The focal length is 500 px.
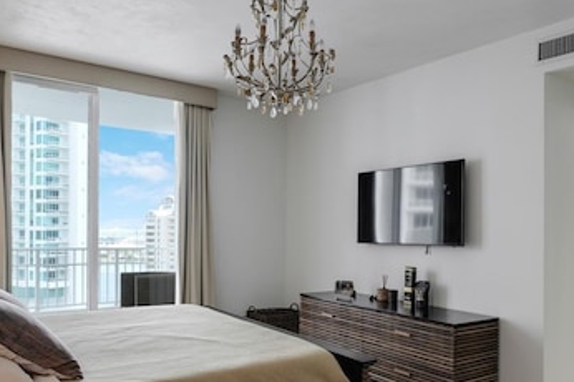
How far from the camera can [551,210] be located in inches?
147

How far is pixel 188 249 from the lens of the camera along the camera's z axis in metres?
5.33

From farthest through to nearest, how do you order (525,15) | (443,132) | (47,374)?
(443,132), (525,15), (47,374)

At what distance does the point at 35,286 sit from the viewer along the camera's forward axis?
5.21 metres

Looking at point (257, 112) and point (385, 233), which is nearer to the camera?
point (385, 233)

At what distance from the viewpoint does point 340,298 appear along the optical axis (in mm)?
4843

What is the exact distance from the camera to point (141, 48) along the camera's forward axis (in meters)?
4.39

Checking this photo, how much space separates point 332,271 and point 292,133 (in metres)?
1.81

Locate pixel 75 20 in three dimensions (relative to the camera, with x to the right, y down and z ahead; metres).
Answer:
(-1.56, -1.24, 3.80)

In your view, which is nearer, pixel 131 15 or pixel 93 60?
pixel 131 15

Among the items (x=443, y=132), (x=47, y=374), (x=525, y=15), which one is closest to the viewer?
(x=47, y=374)

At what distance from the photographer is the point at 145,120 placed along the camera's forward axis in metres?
5.95

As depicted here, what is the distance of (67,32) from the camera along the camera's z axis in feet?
13.2

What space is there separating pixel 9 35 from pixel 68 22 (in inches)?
26.6

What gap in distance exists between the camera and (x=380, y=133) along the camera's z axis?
5.06 metres

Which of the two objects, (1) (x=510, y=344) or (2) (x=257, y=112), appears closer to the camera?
(1) (x=510, y=344)

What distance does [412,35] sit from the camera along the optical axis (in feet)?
13.2

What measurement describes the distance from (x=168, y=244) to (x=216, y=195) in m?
0.81

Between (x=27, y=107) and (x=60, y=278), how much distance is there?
6.03ft

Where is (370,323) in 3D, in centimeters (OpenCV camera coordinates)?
(72, 115, 424)

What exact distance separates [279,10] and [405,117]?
223cm

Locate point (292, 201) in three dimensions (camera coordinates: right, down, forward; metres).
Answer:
(0.07, 0.15, 6.20)

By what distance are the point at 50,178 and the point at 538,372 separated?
4.61 metres
